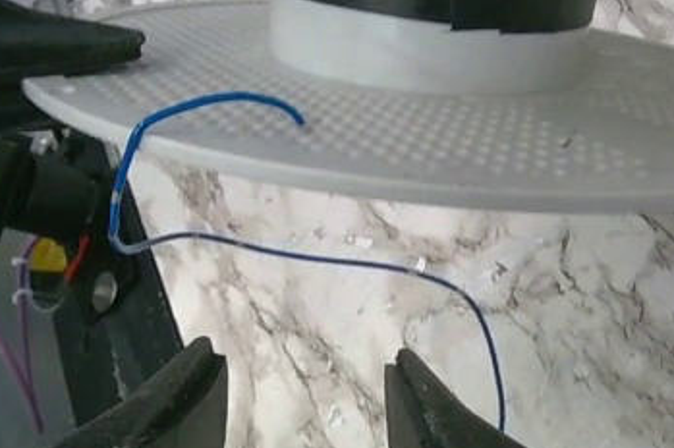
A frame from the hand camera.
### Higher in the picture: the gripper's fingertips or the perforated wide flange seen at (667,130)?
The perforated wide flange seen at (667,130).

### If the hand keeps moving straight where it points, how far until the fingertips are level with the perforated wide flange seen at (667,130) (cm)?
3.3 cm.

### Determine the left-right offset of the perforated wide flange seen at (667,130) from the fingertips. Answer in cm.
Right by 7.1 cm.

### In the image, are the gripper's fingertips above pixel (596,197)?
No.

